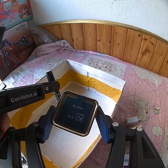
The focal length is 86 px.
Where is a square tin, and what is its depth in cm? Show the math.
Location: (75, 113)
Edges: (56, 106), (94, 120)
Size in the image = √((94 - 56)² + (120 - 106)²) = 40 px
Physical size ≈ 4.7 cm
Distance = focal length · physical size / size in the image = 86 · 4.7 / 40 = 10.1 cm
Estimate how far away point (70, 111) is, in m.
0.098
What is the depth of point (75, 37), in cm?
55.0
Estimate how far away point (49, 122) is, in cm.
8.5
